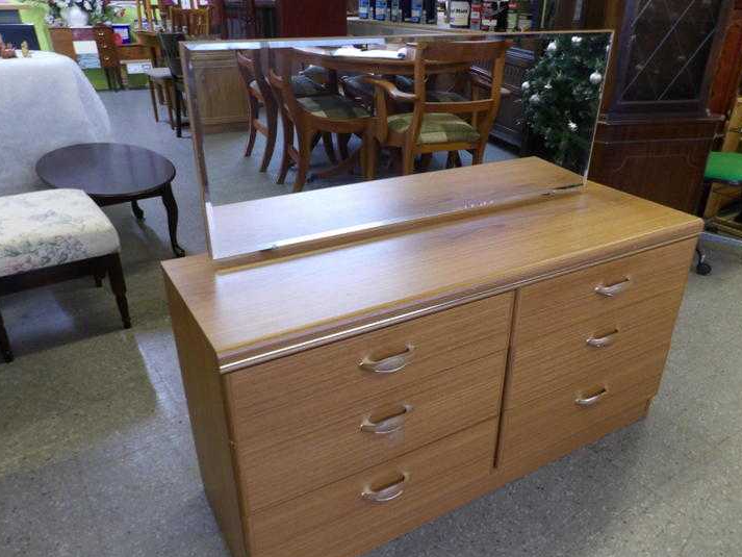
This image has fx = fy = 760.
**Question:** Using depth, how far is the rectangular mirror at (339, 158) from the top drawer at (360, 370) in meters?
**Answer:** The distance separating the rectangular mirror at (339, 158) and the top drawer at (360, 370) is roughly 0.68 metres.

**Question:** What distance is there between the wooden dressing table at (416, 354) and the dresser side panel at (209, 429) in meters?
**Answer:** Straight-line distance, the wooden dressing table at (416, 354) to the dresser side panel at (209, 429): 0.47 metres.

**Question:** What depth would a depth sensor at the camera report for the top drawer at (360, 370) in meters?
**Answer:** The estimated depth of the top drawer at (360, 370) from the camera is 1.48 metres.

